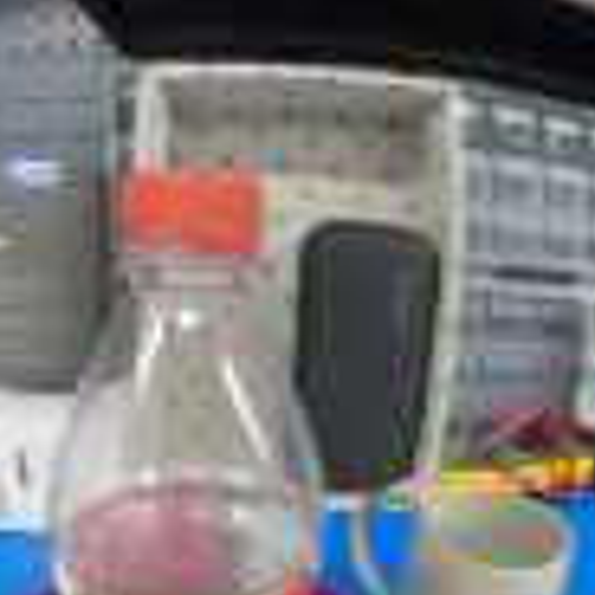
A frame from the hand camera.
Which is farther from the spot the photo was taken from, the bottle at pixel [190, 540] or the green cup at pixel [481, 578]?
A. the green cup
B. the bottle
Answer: A
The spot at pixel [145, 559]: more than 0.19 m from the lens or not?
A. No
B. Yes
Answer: A
